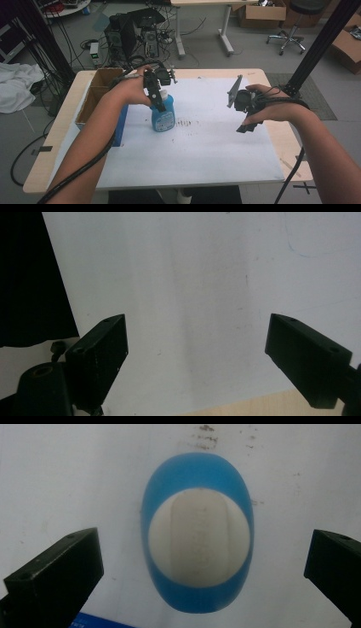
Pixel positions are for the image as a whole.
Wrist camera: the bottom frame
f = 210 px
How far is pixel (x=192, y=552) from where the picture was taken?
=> 6.0cm
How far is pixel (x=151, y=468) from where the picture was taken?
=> 24.8cm
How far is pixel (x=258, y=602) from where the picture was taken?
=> 25.9cm
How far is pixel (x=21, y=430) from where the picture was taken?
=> 25.3cm
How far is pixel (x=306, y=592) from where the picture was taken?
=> 25.4cm
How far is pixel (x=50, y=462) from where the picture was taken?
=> 25.5cm
